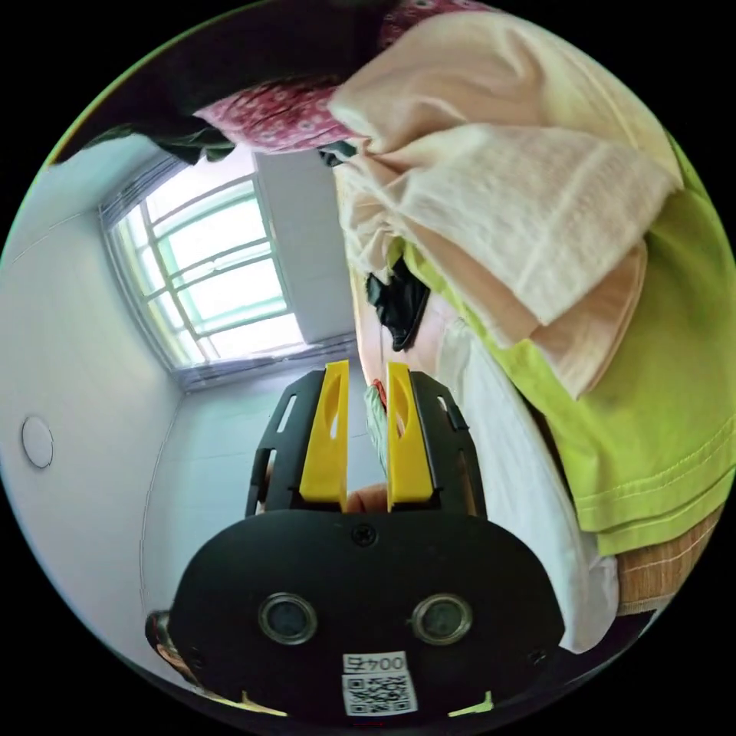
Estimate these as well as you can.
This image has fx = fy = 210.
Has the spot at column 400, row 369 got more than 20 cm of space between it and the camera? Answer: no
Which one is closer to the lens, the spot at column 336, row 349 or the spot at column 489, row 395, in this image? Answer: the spot at column 489, row 395
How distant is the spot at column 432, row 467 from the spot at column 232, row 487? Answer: 201 cm
